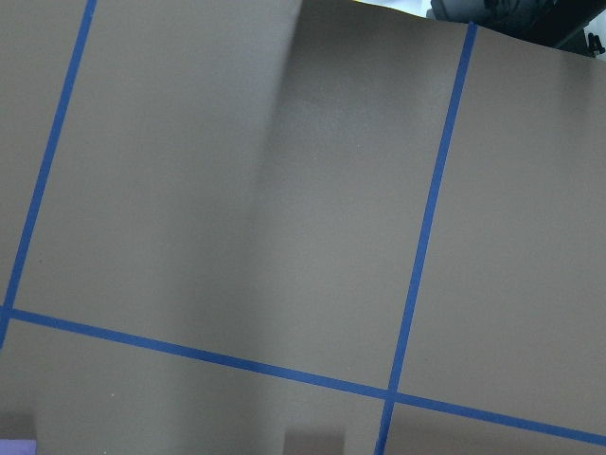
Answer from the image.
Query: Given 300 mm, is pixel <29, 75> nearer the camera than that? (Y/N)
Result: N
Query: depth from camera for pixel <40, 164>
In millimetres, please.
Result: About 453 mm from the camera.
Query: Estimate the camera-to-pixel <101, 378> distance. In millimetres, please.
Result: Close to 443 mm.
